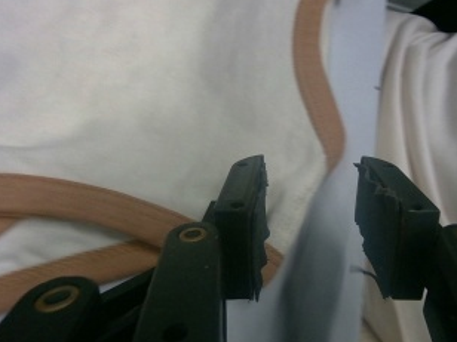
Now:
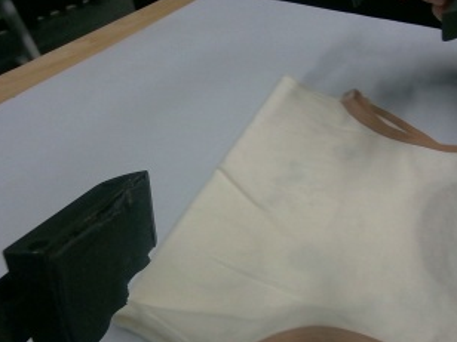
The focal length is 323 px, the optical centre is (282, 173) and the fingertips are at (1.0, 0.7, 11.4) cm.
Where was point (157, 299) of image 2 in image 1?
out of view
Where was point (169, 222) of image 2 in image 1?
out of view
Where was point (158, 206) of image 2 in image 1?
out of view
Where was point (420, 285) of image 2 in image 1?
[186, 99]
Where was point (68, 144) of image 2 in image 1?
out of view
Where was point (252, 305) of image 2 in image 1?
out of view
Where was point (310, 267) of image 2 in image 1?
out of view
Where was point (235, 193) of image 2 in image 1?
out of view
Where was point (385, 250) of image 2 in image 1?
[140, 57]
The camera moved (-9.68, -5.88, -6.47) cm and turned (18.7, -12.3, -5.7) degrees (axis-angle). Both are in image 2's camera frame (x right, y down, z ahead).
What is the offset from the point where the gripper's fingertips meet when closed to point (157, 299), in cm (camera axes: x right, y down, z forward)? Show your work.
Match in image 1: out of view, so can't triangulate
Depth ≈ 19.4 cm
Right of the camera = (x − centre x) × depth ÷ focal length = (157 − 282) × 19.4 ÷ 323 = -7.5 cm
Down from the camera = (y − centre y) × depth ÷ focal length = (299 − 173) × 19.4 ÷ 323 = 7.6 cm
From the fingertips = (right, down, depth) − fingertips = (-7.5, 7.6, 19.4) − (1.0, 0.7, 11.4) = (-8.5, 6.9, 8.0) cm
If I closed now, would that point be between the fingertips? no
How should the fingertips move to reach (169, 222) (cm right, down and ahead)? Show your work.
Match in image 1: out of view, so can't triangulate
Depth ≈ 23.3 cm
Right of the camera = (x − centre x) × depth ÷ focal length = (169 − 282) × 23.3 ÷ 323 = -8.2 cm
Down from the camera = (y − centre y) × depth ÷ focal length = (222 − 173) × 23.3 ÷ 323 = 3.5 cm
From the fingertips = (right, down, depth) − fingertips = (-8.2, 3.5, 23.3) − (1.0, 0.7, 11.4) = (-9.2, 2.8, 11.9) cm
If I closed now, would that point be between the fingertips? no
